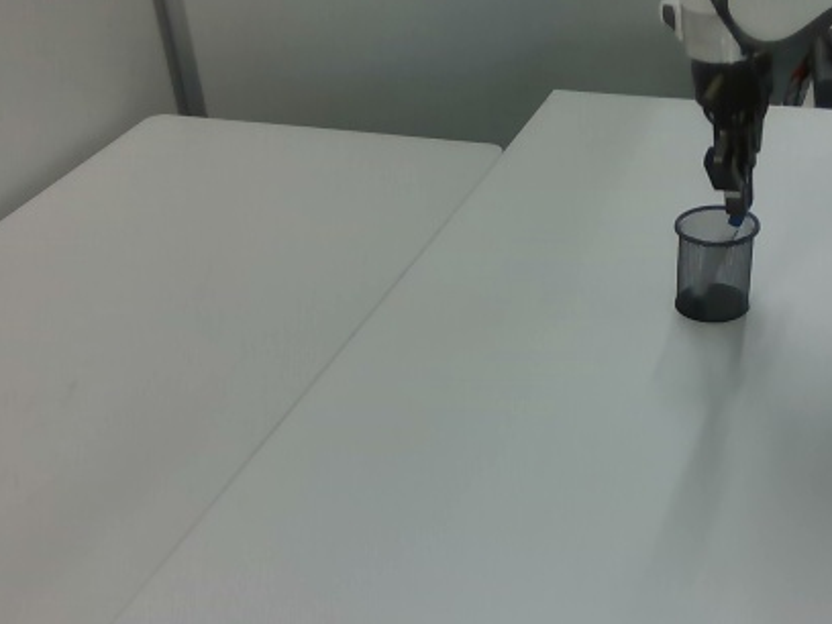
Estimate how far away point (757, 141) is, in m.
1.24
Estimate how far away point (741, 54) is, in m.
1.12
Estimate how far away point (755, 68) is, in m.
1.15
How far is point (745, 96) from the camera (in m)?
1.16
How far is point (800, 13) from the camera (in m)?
0.97
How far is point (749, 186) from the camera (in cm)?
127.3
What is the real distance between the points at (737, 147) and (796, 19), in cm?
23.1
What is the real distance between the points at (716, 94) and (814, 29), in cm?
18.6
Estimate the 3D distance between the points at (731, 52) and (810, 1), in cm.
16.4
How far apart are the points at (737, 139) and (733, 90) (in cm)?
5.3
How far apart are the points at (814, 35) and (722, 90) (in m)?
0.17
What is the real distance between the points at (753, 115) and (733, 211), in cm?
9.9
